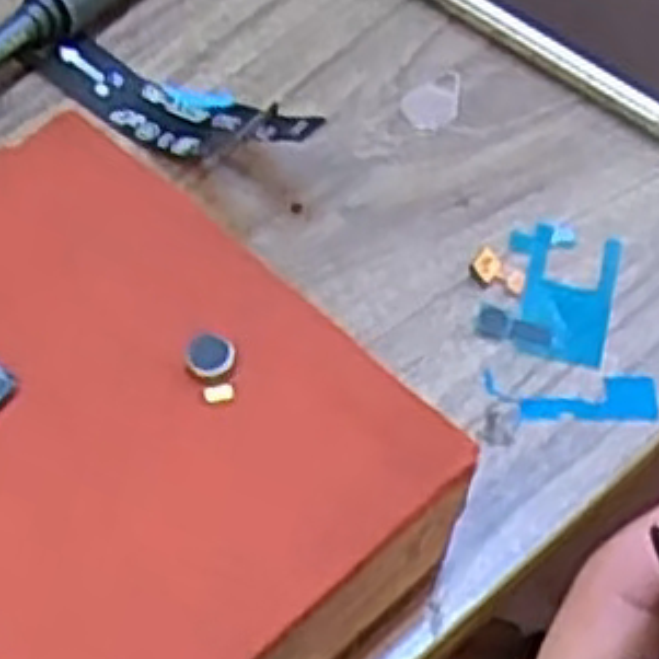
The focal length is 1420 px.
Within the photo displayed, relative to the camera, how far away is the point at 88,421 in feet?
0.83

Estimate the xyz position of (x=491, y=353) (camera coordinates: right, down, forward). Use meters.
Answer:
(0.036, 0.006, 0.317)

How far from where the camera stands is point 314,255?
1.082ft

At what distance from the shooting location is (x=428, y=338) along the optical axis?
319 millimetres

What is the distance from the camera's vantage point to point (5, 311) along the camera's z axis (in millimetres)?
265

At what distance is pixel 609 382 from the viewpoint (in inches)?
12.37

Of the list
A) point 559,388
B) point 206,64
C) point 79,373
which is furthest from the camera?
point 206,64

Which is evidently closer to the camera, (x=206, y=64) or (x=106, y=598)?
(x=106, y=598)

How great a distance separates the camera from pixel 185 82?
358mm

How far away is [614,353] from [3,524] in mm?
146

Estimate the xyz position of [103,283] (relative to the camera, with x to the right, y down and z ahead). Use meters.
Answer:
(-0.043, -0.008, 0.272)

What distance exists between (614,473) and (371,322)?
0.208ft

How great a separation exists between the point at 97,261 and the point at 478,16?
145 mm

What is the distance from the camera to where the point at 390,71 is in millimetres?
366

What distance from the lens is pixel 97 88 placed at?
1.171ft

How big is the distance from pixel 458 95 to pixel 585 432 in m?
0.10

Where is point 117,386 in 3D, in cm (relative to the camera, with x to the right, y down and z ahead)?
(-3.9, 1.0, 25.8)

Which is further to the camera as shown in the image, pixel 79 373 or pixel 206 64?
pixel 206 64

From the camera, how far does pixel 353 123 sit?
35.5 centimetres

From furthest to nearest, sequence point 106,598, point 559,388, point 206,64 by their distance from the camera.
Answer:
point 206,64, point 559,388, point 106,598

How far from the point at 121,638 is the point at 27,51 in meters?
0.18

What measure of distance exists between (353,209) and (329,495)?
106 mm

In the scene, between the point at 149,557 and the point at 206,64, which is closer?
the point at 149,557
